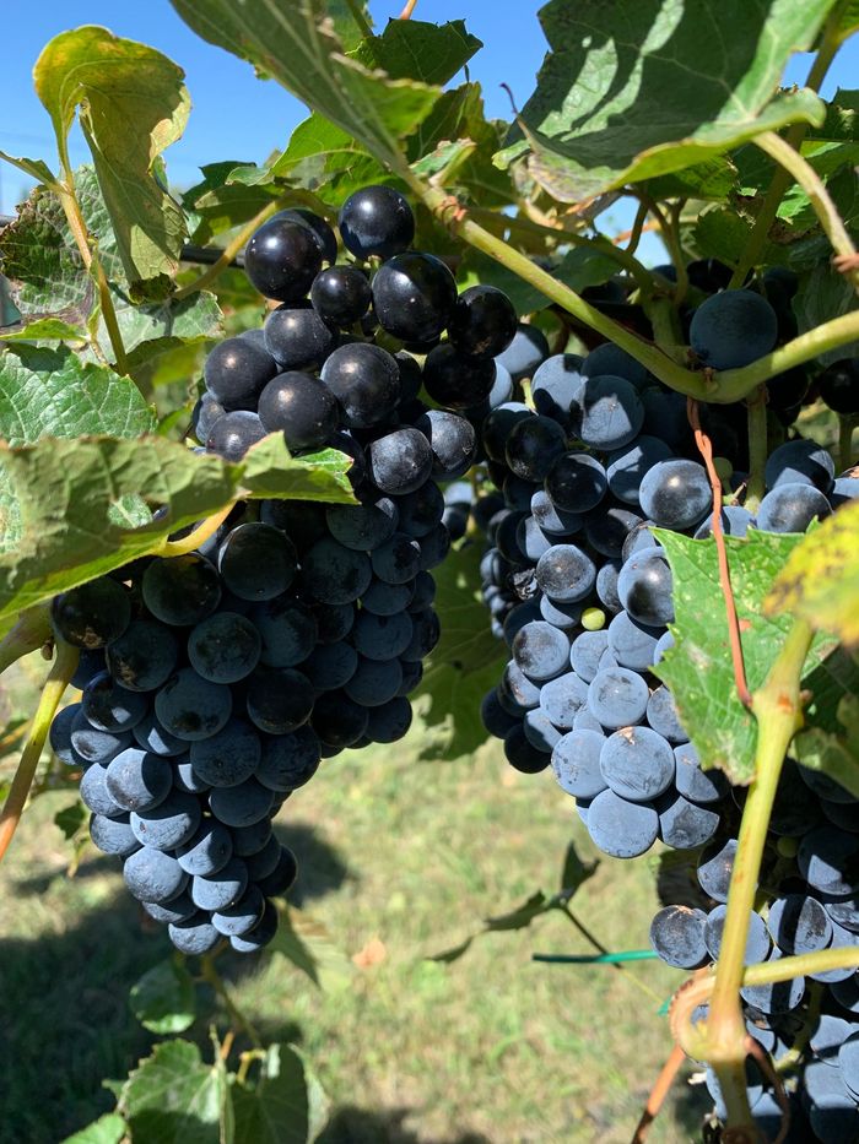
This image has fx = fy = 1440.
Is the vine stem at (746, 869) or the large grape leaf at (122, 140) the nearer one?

the vine stem

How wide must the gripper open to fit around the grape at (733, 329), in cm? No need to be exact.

2 centimetres

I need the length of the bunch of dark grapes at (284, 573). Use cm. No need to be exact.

16 centimetres

